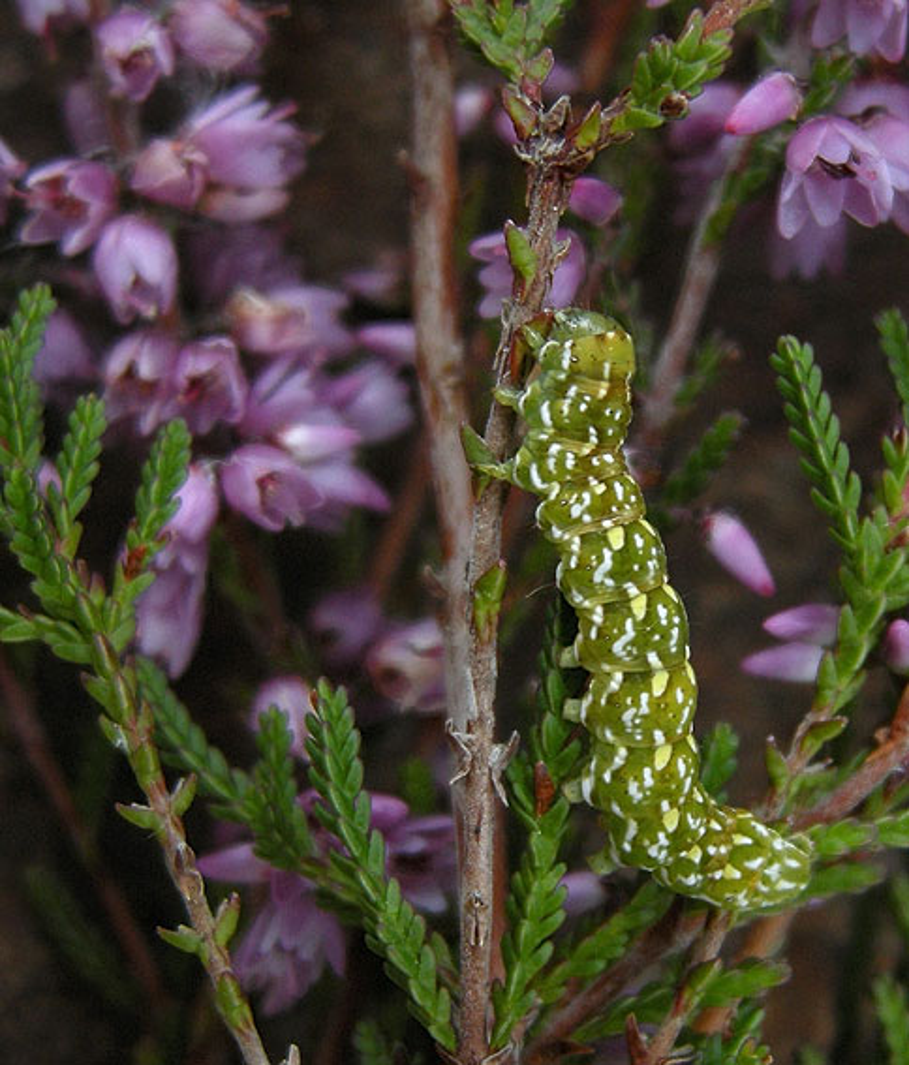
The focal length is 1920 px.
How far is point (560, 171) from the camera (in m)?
0.065
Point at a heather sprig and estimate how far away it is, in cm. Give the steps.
Location: (370, 868)
Edges: (322, 684), (449, 1049)
Size in the image = √((449 - 322)² + (1049 - 684)²) = 386 px
True size ≈ 1.4 cm
Depth = focal length × true size / size in the image = 1920 × 1.4 / 386 = 7.0 cm
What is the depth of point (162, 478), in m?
0.070
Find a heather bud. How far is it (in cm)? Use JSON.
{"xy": [136, 267], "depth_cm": 8.0}
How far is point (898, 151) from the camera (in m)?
0.076
